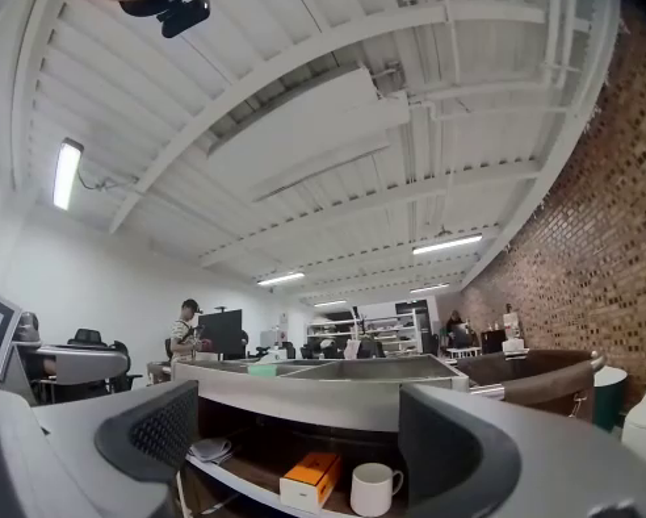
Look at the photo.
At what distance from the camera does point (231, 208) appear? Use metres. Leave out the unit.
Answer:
2.57
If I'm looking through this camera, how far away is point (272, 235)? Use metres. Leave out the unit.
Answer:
3.14
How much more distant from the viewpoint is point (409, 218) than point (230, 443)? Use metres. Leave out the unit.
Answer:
2.85
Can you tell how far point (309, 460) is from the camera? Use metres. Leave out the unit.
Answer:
0.34
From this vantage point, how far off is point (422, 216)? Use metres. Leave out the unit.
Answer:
3.25
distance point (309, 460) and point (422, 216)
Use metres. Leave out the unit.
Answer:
3.58
